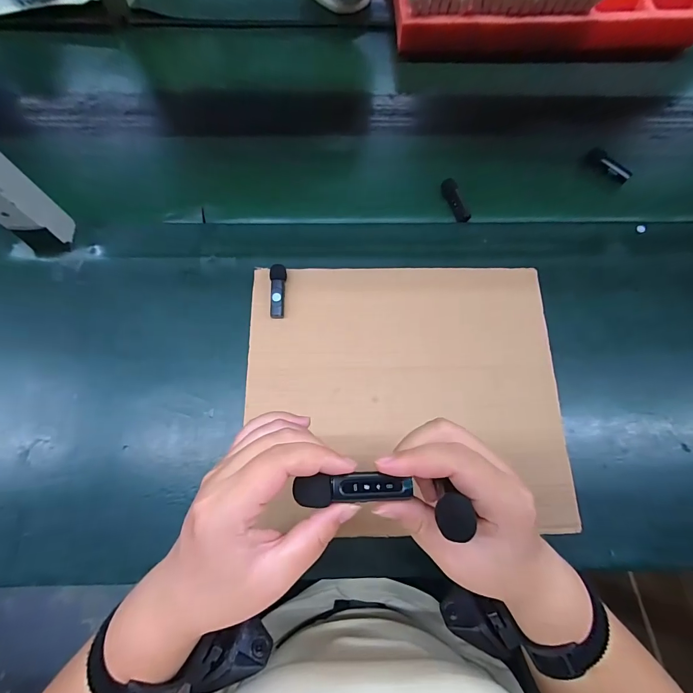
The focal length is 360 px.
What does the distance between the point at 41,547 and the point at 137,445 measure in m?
0.129

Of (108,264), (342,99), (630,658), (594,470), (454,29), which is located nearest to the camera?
(630,658)

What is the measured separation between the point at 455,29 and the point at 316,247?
15.96 inches

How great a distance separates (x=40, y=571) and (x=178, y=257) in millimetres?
359

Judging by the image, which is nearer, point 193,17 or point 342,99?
point 193,17

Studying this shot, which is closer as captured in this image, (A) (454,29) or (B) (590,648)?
(B) (590,648)

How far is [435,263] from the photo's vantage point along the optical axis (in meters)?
0.463

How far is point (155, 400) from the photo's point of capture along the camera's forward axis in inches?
15.76

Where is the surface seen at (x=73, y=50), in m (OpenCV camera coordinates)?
(-0.568, -0.614, 0.743)

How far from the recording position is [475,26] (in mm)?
532

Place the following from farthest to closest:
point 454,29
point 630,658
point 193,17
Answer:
point 193,17
point 454,29
point 630,658

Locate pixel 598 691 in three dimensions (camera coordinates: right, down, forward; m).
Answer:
(0.182, 0.249, 0.258)

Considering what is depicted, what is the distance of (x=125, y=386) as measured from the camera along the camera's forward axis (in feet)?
1.326

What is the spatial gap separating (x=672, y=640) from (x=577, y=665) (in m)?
0.462

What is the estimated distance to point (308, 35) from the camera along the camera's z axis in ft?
2.147

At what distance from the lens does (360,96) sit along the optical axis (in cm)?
71.4

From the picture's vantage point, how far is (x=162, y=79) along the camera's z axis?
650 millimetres

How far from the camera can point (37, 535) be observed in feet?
1.198

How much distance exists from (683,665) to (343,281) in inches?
27.72

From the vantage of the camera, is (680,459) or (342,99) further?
(342,99)

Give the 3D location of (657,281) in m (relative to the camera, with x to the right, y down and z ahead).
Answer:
(0.375, -0.078, 0.433)

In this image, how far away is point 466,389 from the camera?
415 millimetres

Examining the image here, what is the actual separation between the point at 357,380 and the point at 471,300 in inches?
6.99
